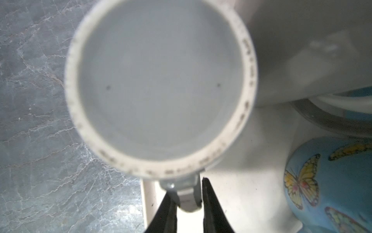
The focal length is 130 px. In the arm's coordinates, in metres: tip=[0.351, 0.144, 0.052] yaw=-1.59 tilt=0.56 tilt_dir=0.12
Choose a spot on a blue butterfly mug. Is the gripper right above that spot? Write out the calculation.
Blue butterfly mug: at (322, 181)
Going straight down, the gripper lands at: (192, 167)
Offset right in the picture ≈ 0.092 m
Offset up in the picture ≈ 0.004 m
Picture right, in the arm's axes = (cos(yaw), sin(yaw)) = (cos(-1.59), sin(-1.59)) = (-0.019, -1.000)
Picture up, in the arm's axes = (-sin(yaw), cos(yaw)) = (1.000, -0.019)
Move = offset right · picture right + offset up · picture up = 0.092 · (-0.019, -1.000) + 0.004 · (1.000, -0.019) = (0.002, -0.092) m
Goal = tip + move = (0.351, 0.144) + (0.002, -0.092) = (0.353, 0.052) m
Length of the move = √(0.002² + (-0.092)²) = 0.092 m
Lined up (within 0.02 m)? 0.092 ≥ 0.02, so no
